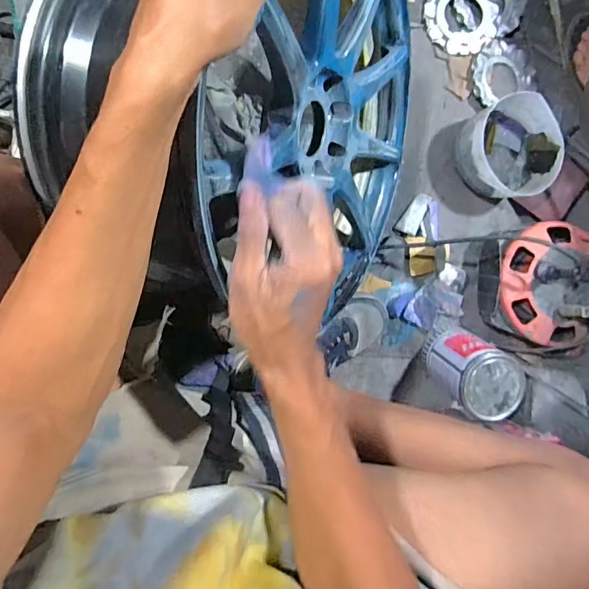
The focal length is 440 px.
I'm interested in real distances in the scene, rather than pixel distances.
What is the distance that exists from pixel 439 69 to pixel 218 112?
1.316 ft

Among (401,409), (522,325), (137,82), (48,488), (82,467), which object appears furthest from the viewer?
(522,325)

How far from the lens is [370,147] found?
515 millimetres

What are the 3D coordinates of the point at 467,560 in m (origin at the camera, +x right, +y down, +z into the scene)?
(0.167, 0.250, 0.485)

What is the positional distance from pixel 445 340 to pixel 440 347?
0.019 metres

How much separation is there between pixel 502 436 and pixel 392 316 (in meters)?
0.270

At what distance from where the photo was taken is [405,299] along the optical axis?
0.762m

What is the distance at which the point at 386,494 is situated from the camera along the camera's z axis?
0.505 m

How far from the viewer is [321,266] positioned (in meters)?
0.284

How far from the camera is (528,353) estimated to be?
2.602 feet

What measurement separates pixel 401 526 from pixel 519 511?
0.374 feet

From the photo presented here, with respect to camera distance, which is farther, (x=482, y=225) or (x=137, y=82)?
(x=482, y=225)

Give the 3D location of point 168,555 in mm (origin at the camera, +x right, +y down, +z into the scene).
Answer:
(-84, 167, 323)

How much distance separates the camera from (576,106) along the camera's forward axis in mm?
763

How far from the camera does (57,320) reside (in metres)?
0.243

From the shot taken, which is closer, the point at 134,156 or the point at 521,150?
the point at 134,156

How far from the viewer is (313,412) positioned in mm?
324

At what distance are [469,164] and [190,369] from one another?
1.828 feet

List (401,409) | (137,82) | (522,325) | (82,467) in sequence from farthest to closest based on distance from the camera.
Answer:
(522,325)
(401,409)
(82,467)
(137,82)

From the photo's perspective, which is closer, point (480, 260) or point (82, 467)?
point (82, 467)

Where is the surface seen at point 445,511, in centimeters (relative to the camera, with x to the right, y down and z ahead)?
(15.2, 21.1, 49.4)

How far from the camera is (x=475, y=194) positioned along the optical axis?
754 millimetres

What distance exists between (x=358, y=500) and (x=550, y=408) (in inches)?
20.61
